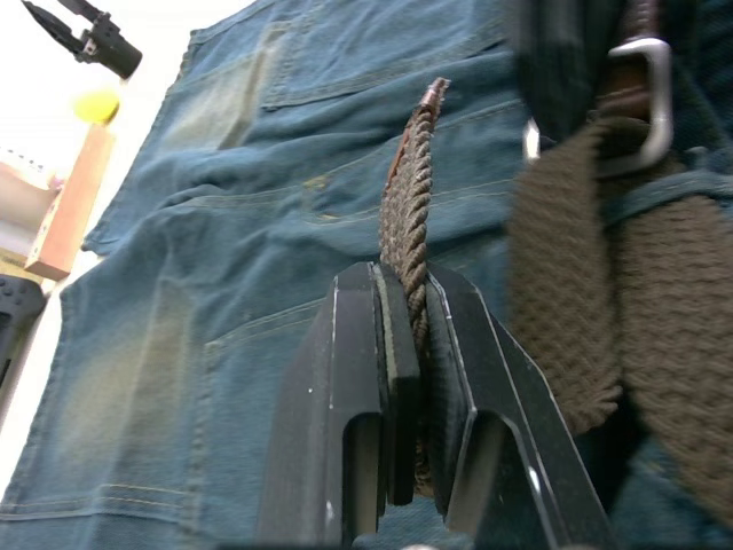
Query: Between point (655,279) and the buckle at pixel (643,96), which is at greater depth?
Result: The buckle at pixel (643,96) is the farther one.
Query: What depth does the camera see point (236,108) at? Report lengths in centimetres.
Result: Roughly 38.5 centimetres.
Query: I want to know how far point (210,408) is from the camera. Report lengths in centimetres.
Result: Its depth is about 24.8 centimetres.
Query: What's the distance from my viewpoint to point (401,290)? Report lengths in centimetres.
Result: 7.8 centimetres or so.
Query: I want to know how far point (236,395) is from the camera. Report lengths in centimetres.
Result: Roughly 24.0 centimetres.
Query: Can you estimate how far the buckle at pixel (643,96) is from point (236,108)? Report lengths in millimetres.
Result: Just about 332 millimetres.
